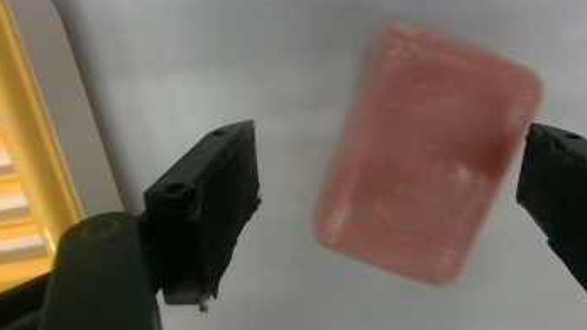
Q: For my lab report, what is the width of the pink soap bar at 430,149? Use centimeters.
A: 5.2 centimeters
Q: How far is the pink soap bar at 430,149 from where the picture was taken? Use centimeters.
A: It's 11.2 centimeters away.
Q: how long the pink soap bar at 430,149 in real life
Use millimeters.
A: It comes to about 77 millimeters.
